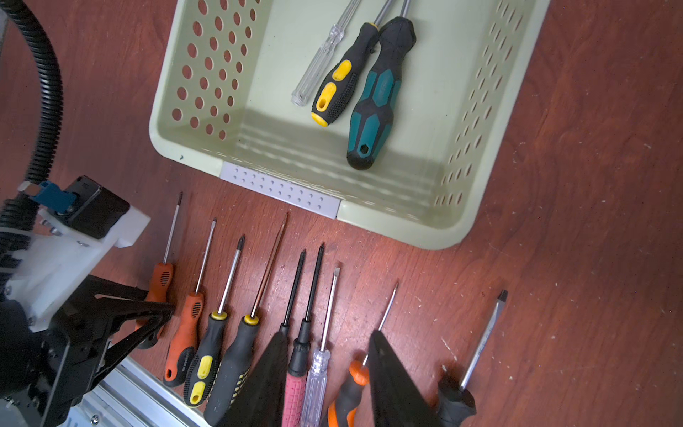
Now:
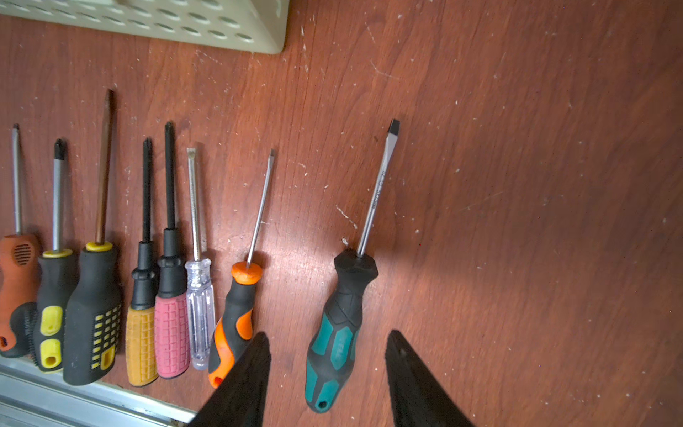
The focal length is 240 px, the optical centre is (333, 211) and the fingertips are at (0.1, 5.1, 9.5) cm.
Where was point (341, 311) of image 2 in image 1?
out of view
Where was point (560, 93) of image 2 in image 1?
[653, 299]
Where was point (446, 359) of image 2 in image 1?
out of view
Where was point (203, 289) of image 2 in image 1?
[322, 376]
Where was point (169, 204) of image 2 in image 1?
[309, 300]
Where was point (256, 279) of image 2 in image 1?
[366, 380]
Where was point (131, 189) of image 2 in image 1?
[281, 281]
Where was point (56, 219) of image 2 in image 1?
[226, 289]
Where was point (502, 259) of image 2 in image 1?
[592, 425]
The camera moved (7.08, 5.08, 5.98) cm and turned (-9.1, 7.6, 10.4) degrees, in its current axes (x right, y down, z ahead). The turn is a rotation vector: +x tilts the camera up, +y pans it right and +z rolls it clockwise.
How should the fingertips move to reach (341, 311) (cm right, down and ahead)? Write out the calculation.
In image 1: out of view, so can't triangulate
Estimated depth ≈ 14.3 cm
Right of the camera ≈ 0.5 cm
Down from the camera ≈ 5.6 cm
Offset = (right, down, depth) - fingertips = (0.5, 5.6, 14.3) - (0.1, 5.1, 9.5) = (0.4, 0.5, 4.8) cm
If I closed now, would that point be between the fingertips? no
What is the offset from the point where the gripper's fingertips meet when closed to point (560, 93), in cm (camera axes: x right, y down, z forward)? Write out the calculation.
In image 1: (653, 299)
Lens distortion: small, but non-square pixels can throw off triangulation
Estimated depth ≈ 13.4 cm
Right of the camera ≈ 12.8 cm
Down from the camera ≈ -6.2 cm
Offset = (right, down, depth) - fingertips = (12.8, -6.2, 13.4) - (0.1, 5.1, 9.5) = (12.7, -11.3, 3.9) cm
If I closed now, would that point be between the fingertips? no
